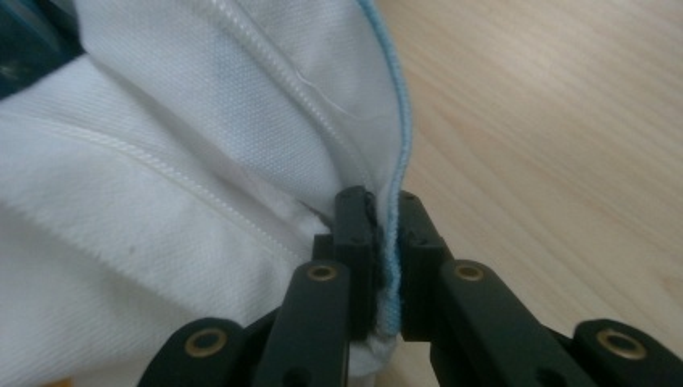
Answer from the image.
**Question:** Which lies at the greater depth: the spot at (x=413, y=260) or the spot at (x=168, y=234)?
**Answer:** spot at (x=168, y=234)

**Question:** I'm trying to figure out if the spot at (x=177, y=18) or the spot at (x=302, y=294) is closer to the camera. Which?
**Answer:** spot at (x=302, y=294)

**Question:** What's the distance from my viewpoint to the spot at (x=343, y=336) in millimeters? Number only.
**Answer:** 55

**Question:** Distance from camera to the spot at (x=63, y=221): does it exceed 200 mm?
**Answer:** no

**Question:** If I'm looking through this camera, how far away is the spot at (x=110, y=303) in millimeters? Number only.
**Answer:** 92

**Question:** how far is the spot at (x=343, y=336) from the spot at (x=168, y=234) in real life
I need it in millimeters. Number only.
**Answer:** 67

